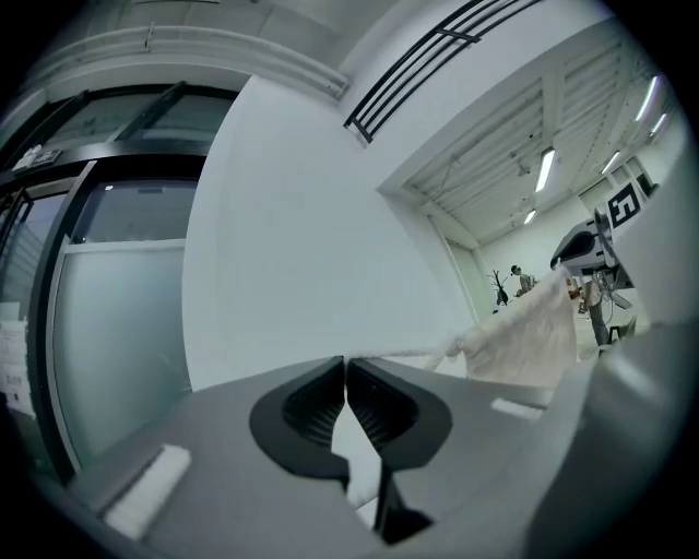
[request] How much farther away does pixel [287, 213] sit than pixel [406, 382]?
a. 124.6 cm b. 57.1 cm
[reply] b
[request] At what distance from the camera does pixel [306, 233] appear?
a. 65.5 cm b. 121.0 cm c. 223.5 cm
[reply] a
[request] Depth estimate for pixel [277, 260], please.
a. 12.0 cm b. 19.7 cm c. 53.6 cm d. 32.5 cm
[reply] c
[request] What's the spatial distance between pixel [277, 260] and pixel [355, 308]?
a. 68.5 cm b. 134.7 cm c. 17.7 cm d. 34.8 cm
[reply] d
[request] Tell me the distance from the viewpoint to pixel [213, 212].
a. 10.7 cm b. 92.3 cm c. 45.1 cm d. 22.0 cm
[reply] c
